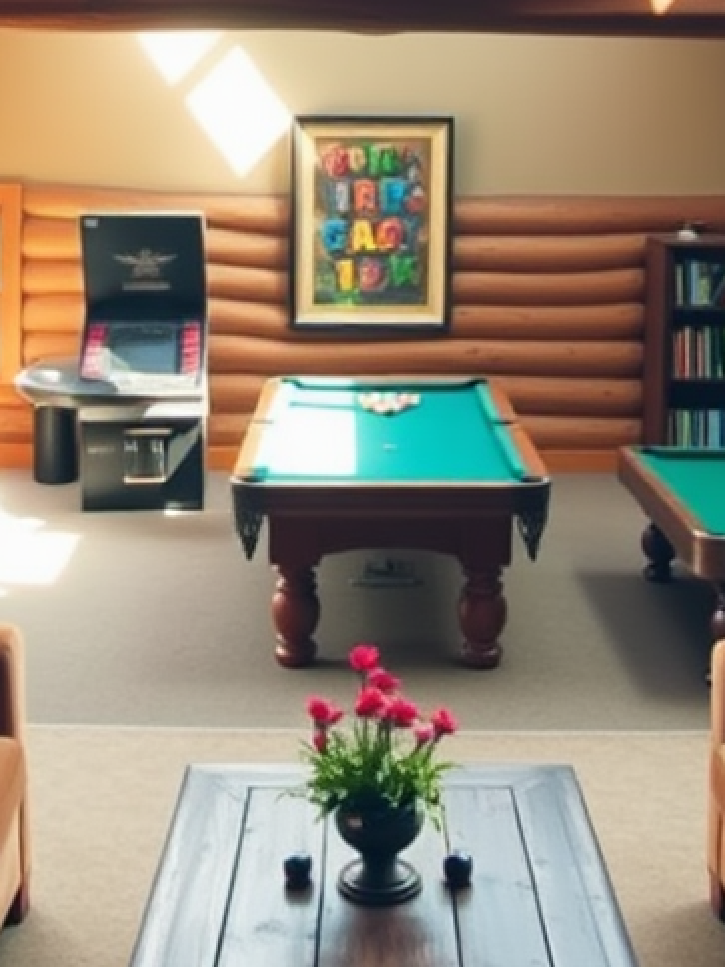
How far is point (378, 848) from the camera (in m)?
3.230
